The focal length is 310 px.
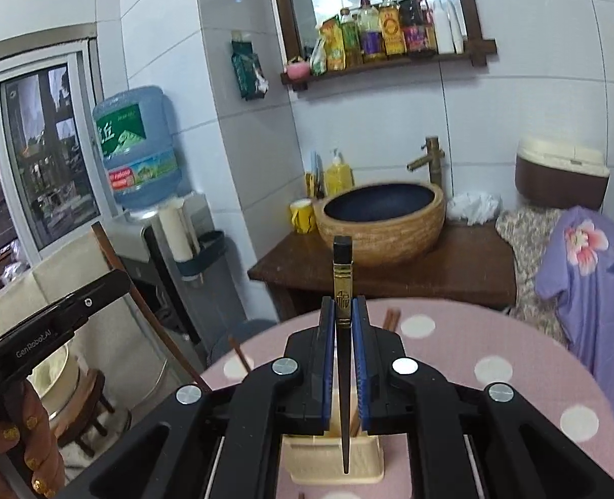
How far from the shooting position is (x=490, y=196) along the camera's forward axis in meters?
0.914

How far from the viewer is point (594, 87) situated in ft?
1.833

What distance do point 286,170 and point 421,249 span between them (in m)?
0.607

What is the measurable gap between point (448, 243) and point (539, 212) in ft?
0.965

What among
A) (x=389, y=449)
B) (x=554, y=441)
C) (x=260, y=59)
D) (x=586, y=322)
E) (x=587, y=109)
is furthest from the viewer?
(x=260, y=59)

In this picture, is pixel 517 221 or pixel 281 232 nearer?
pixel 517 221

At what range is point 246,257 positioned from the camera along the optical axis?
1.075 meters

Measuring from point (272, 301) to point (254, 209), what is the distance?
341mm

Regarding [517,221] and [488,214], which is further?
[488,214]

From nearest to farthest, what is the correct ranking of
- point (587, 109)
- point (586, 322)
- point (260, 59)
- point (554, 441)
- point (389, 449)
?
point (554, 441) → point (389, 449) → point (586, 322) → point (587, 109) → point (260, 59)

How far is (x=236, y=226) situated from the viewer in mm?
1025

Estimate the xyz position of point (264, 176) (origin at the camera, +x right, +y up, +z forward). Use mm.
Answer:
(-149, 251, 1056)

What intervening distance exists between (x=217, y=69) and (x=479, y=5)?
0.852 metres

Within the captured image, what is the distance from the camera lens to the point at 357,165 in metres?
1.132

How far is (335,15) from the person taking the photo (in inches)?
32.06

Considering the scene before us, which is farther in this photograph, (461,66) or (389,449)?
(461,66)

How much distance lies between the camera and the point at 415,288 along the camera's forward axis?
0.714 meters

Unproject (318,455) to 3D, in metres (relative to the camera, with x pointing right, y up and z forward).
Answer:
(0.006, -0.237, 0.300)

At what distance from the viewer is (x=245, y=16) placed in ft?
2.798

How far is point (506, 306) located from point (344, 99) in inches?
34.20

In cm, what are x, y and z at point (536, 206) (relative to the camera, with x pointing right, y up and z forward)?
(66.8, 11.6, 72.6)

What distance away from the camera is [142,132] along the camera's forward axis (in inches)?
31.85

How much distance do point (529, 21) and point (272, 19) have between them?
0.939m
